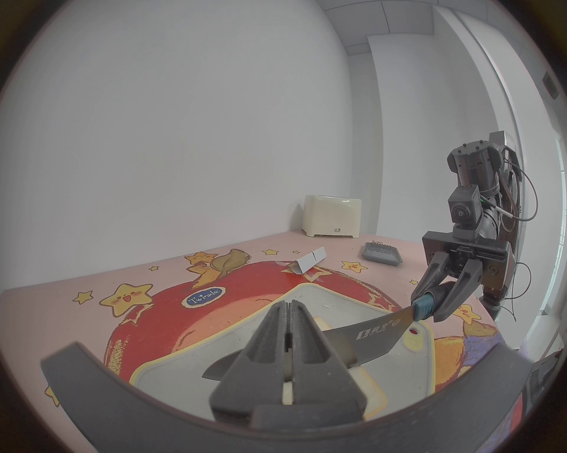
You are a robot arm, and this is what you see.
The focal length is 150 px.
camera to the surface at (259, 98) distance pls
Measure in cm. Format: JSON Answer: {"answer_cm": 40.7}
What's the distance between the surface at (323, 288) and the surface at (182, 109) (cm)? Format: JSON Answer: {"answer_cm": 45.2}
Estimate the distance that separates the surface at (203, 113) and the surface at (213, 259). Measure in cm. Format: JSON Answer: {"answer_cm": 34.8}
Now determine: the surface at (299, 200) or the surface at (323, 288), which is farther from the camera? Format: JSON Answer: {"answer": "surface at (299, 200)"}
Camera distance of the surface at (203, 113) (cm)? Format: JSON Answer: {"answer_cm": 30.0}
Where along the depth axis is the surface at (182, 109), counting from the camera (cm)? Format: JSON Answer: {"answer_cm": 26.4}
please estimate depth for the surface at (213, 259)
Measure in cm. Format: JSON Answer: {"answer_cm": 22.0}
